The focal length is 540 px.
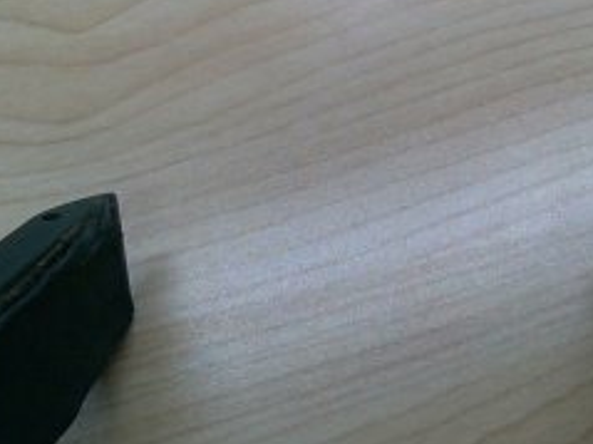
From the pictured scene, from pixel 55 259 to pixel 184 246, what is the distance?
0.114 ft

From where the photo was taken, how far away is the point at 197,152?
0.111m

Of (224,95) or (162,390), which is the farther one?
(224,95)

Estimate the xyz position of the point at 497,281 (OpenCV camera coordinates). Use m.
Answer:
(0.037, 0.011, 0.097)

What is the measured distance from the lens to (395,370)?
0.303ft

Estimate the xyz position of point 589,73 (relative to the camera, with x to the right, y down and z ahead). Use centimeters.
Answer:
(6.4, -3.2, 11.1)

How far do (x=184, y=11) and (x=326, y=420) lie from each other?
3.73 inches

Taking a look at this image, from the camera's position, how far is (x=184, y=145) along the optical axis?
0.112m

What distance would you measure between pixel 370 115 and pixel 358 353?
0.049 m

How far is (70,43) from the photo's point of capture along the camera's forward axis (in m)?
0.125

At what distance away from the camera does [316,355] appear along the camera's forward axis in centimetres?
9.5

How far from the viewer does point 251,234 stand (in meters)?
0.104

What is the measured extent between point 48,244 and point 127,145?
0.047 m

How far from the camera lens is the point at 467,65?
0.114 meters

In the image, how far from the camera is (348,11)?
122 mm

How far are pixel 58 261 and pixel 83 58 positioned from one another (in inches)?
2.71

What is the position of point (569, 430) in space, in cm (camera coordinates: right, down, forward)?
(4.5, 3.4, 8.6)

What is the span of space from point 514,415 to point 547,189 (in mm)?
43

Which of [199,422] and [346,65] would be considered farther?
[346,65]

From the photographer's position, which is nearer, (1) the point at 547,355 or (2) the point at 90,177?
(1) the point at 547,355

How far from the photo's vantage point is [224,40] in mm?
122
